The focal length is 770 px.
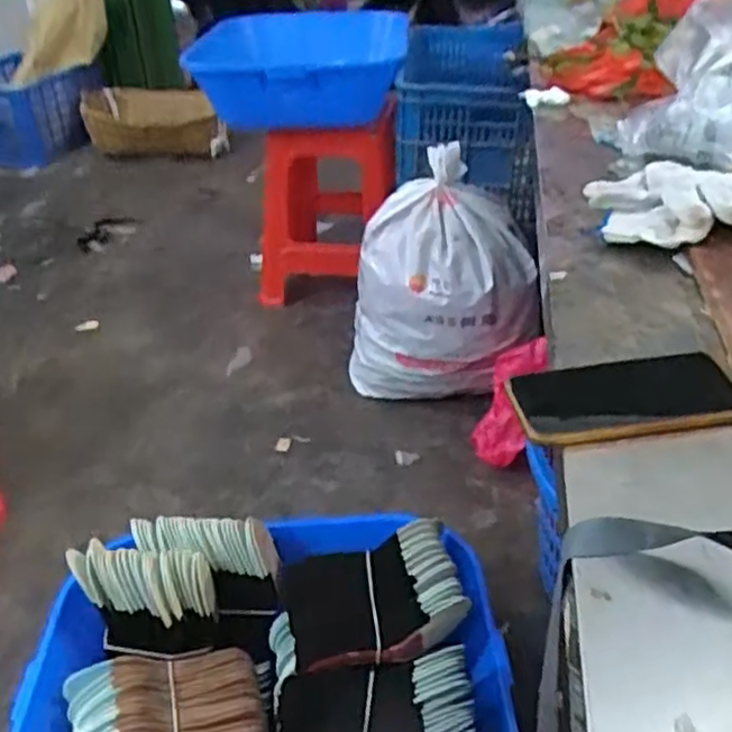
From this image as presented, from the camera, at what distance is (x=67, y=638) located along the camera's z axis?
40.56 inches

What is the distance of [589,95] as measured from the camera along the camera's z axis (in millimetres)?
1152

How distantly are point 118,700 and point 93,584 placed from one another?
0.164m

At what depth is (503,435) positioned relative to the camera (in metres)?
1.494

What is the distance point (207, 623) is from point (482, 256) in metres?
0.806

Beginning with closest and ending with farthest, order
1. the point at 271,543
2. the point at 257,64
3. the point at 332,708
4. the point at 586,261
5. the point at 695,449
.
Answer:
the point at 695,449 < the point at 586,261 < the point at 332,708 < the point at 271,543 < the point at 257,64

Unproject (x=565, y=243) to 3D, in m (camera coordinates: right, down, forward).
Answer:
(0.202, -0.125, 0.779)

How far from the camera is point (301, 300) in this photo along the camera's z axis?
2.081 metres

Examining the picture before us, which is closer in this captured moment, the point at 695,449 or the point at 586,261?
the point at 695,449

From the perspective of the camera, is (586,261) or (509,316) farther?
(509,316)

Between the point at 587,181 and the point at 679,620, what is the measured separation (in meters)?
0.593

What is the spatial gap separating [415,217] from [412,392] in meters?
0.402

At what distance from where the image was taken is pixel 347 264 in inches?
77.25

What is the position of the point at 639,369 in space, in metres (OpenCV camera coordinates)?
(0.213, 0.003, 0.597)

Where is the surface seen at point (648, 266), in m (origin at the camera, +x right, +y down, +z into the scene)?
(0.273, -0.096, 0.741)

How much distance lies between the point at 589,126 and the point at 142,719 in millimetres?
955

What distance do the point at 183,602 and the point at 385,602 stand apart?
0.276 metres

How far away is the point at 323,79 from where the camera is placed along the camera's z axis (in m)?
1.658

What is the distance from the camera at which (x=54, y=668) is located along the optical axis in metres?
1.013

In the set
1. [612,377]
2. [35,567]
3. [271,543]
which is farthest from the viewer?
[35,567]

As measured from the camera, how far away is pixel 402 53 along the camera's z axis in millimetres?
1683

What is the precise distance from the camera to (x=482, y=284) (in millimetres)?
1467
